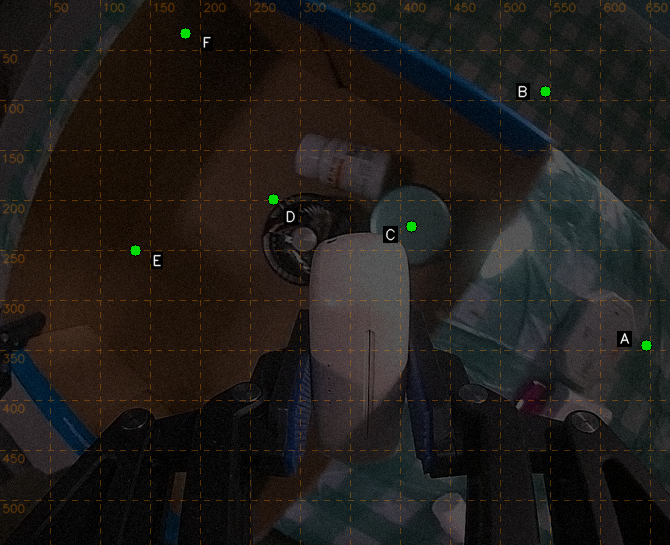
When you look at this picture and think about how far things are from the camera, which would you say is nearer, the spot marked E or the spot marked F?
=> the spot marked F
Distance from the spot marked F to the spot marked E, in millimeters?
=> ~179 mm
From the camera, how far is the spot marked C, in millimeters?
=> ~185 mm
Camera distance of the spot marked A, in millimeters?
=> ~221 mm
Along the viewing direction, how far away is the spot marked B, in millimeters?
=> ~515 mm
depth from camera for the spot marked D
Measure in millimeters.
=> ~263 mm
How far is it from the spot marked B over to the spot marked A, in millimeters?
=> ~484 mm
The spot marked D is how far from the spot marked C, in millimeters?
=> ~117 mm
